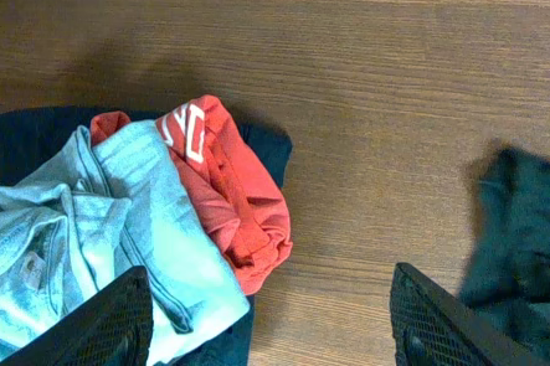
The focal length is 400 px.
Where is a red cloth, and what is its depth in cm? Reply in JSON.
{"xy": [236, 196], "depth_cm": 32.8}
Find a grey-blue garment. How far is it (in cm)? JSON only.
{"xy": [42, 237], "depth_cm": 27.5}
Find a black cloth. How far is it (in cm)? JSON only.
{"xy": [34, 129], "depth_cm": 37.8}
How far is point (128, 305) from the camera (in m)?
0.08
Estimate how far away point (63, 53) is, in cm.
45.2
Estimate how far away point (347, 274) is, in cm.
36.7
